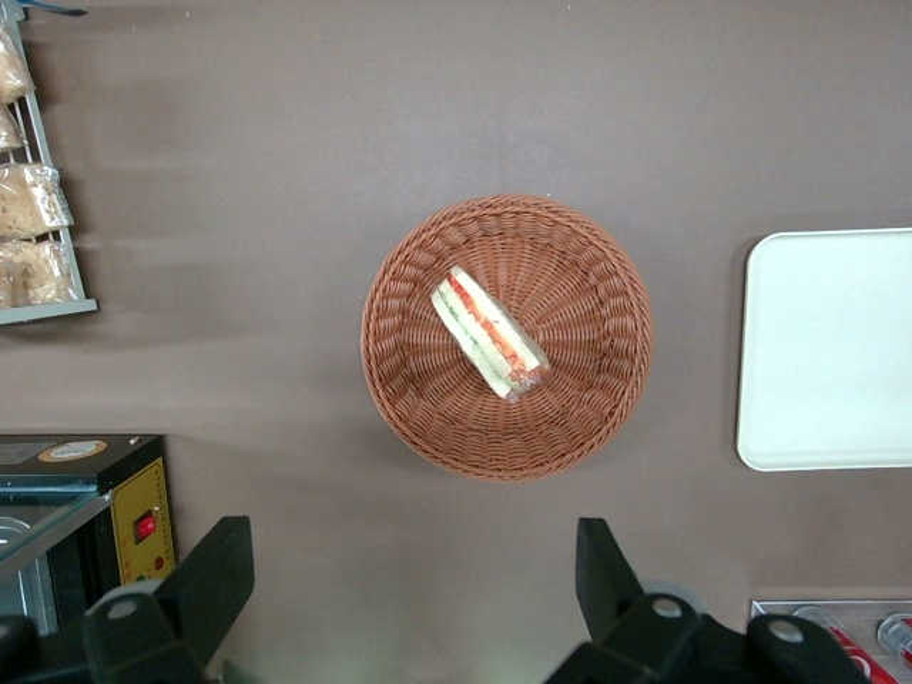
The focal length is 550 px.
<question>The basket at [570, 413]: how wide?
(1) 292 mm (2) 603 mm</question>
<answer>1</answer>
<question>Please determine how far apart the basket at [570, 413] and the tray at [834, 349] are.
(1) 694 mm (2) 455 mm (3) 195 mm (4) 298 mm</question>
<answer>4</answer>
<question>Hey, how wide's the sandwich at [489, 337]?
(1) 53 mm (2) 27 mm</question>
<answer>1</answer>
